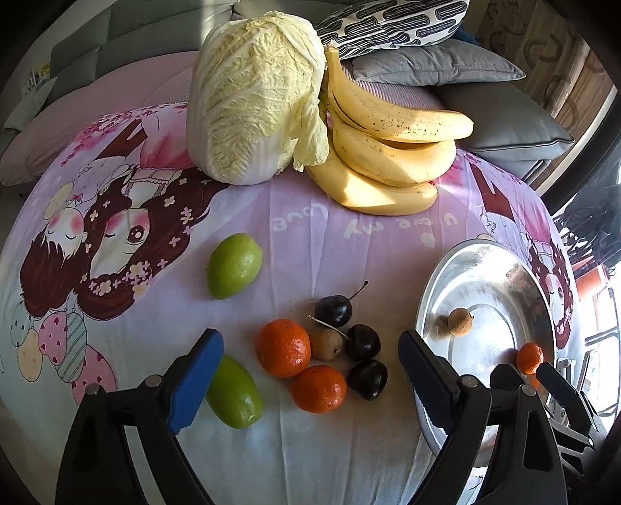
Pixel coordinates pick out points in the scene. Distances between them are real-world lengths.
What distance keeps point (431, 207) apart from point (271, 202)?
0.615 feet

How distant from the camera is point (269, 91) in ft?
0.398

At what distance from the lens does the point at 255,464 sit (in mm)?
128

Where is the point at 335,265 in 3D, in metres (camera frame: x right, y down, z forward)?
(0.022, -0.002, 0.205)

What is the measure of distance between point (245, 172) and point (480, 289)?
26.9cm

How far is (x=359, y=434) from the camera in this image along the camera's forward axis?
0.479 ft

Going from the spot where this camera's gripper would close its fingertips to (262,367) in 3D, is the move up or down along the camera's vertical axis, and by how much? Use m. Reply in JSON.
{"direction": "down", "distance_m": 0.033}

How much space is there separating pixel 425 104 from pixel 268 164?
435 mm

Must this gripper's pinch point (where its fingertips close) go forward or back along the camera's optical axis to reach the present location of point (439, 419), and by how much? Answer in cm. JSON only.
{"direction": "back", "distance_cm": 6.7}

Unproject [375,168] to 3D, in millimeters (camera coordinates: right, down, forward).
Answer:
(60, -90, 196)

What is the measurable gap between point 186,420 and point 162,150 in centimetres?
31.6

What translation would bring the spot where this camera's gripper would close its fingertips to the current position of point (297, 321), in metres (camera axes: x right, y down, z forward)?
(-0.009, 0.008, 0.050)

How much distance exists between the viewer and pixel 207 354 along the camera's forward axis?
0.302 ft

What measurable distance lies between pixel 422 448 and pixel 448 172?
34.9 cm

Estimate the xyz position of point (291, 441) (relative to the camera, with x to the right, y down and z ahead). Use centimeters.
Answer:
(-1.3, 12.7, 14.0)

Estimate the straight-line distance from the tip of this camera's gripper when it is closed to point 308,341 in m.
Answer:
0.028

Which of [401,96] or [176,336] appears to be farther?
[401,96]

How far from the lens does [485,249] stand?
0.660 feet

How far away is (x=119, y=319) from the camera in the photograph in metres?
0.158

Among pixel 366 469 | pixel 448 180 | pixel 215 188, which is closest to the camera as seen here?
pixel 366 469

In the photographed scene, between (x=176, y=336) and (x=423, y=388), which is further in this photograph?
(x=176, y=336)

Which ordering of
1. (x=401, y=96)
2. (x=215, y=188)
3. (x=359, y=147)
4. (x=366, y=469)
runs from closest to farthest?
(x=366, y=469), (x=359, y=147), (x=215, y=188), (x=401, y=96)

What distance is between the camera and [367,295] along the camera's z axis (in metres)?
0.196

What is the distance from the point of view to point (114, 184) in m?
0.206

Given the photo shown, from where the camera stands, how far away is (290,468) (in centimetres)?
12.9

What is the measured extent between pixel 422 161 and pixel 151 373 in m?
0.311

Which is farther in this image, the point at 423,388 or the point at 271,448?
the point at 271,448
